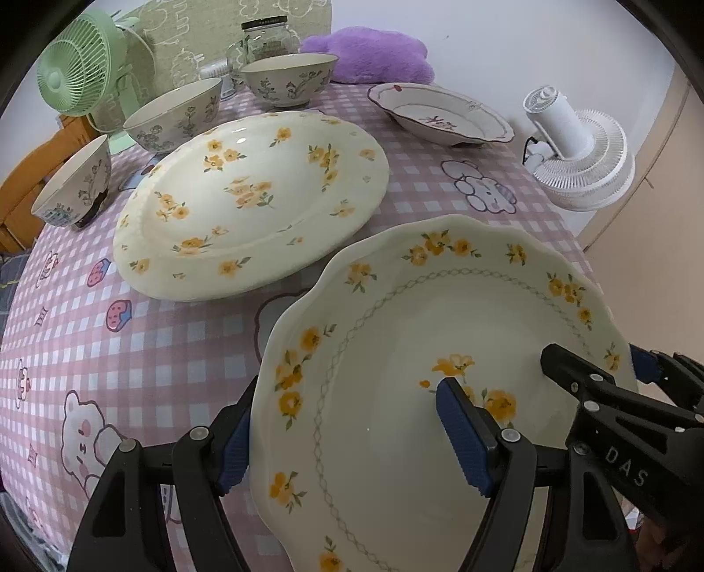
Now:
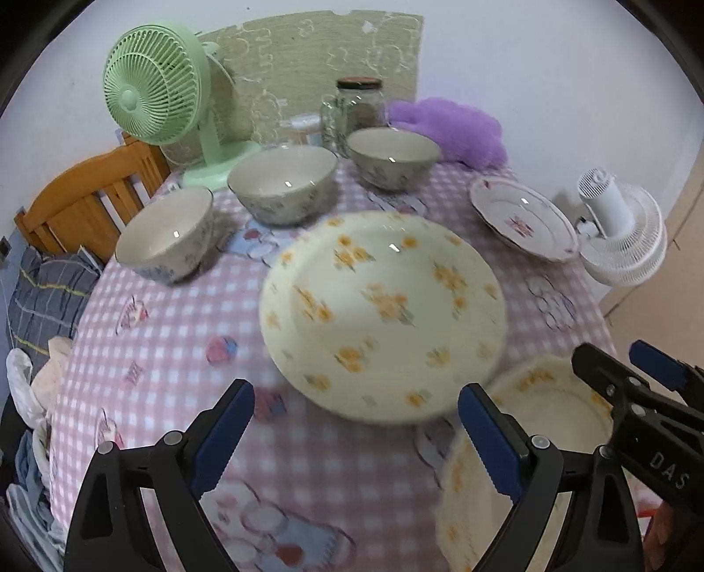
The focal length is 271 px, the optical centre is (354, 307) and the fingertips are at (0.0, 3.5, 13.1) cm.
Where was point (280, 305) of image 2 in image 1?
[134, 207]
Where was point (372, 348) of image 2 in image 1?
[219, 235]
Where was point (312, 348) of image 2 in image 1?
[151, 239]
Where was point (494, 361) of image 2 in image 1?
[360, 219]
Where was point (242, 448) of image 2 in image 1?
[96, 363]
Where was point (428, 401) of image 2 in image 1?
[243, 266]
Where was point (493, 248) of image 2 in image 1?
[400, 139]
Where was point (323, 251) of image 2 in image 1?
[192, 158]
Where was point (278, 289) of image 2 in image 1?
[137, 196]
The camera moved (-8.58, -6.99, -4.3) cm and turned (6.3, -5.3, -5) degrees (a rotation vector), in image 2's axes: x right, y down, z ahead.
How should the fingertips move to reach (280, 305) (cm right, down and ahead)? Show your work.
Match in image 1: (134, 207)
Lens distortion: too large to triangulate
Depth by eye ≈ 20.9 cm
Right of the camera ≈ -5.9 cm
Down from the camera ≈ -0.2 cm
From the fingertips = (right, down, depth) - fingertips = (-5.9, -0.2, 20.9) - (0.0, 3.5, 13.1) = (-5.9, -3.7, 7.8) cm
Would the fingertips close on that exact spot? no
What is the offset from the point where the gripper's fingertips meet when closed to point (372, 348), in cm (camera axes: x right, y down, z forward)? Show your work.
Match in image 1: (219, 235)
Lens distortion: too large to triangulate
Depth by eye ≈ 21.7 cm
Right of the camera = (x - centre x) * depth / focal length = (372 - 354) * 21.7 / 271 = 1.4 cm
Down from the camera = (y - centre y) * depth / focal length = (348 - 307) * 21.7 / 271 = 3.3 cm
From the fingertips = (right, down, depth) - fingertips = (1.4, 3.3, 21.7) - (0.0, 3.5, 13.1) = (1.4, -0.2, 8.6) cm
Would the fingertips close on that exact spot? no
